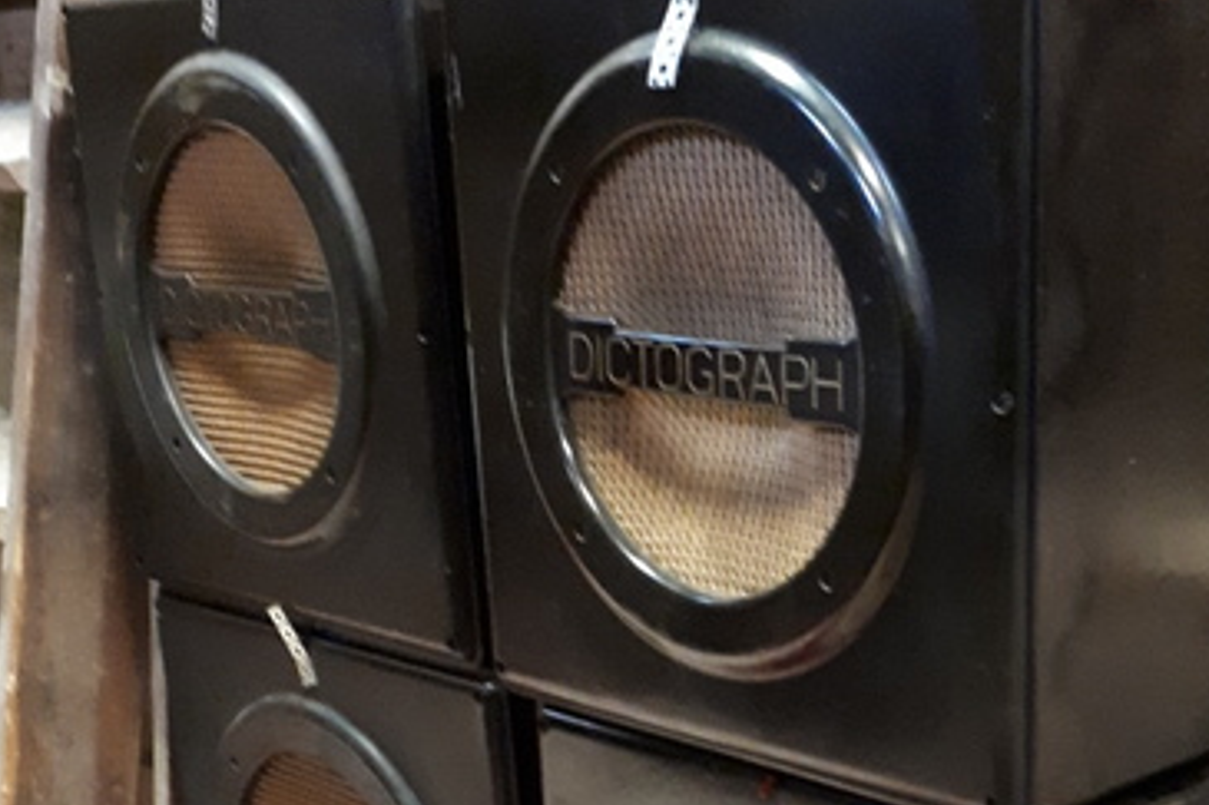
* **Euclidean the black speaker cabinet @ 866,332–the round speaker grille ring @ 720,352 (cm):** 8.6
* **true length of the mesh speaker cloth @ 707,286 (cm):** 20.6
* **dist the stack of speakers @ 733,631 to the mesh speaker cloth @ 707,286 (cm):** 15.0
